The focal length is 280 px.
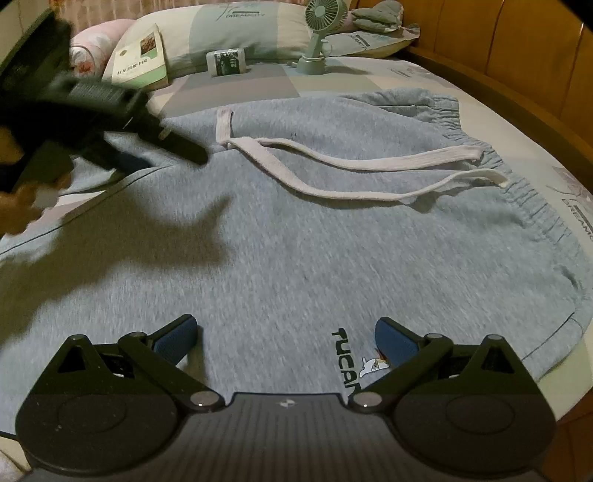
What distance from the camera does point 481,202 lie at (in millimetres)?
192

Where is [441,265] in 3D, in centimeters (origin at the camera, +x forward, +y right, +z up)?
(16.5, 10.3, -0.6)

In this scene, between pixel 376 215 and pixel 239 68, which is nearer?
pixel 376 215

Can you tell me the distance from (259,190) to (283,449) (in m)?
0.192

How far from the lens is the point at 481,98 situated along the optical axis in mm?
481

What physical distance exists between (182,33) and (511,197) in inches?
32.50

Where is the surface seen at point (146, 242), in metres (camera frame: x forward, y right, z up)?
(0.189, -0.106, 0.011)

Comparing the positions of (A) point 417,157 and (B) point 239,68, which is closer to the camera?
(A) point 417,157

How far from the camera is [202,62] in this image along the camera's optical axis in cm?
57.7

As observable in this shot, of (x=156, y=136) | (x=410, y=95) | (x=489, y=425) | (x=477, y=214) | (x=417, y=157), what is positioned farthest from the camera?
(x=410, y=95)

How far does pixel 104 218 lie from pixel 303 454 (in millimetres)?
249

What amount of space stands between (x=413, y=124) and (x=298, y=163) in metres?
0.161

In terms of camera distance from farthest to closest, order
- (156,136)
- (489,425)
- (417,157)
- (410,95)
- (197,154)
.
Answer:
(410,95) > (417,157) > (197,154) > (156,136) > (489,425)

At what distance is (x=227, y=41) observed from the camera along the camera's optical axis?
54.6 cm

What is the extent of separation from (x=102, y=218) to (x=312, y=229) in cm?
18.8

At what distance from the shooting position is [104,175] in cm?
26.0

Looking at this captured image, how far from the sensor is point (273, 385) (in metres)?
0.125

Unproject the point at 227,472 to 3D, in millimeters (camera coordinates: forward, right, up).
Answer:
(37, -11, -38)

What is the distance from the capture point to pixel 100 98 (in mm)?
94

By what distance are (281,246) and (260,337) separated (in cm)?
6.5

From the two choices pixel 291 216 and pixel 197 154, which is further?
pixel 291 216

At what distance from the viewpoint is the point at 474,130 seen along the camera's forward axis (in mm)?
335

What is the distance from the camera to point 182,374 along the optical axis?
67mm
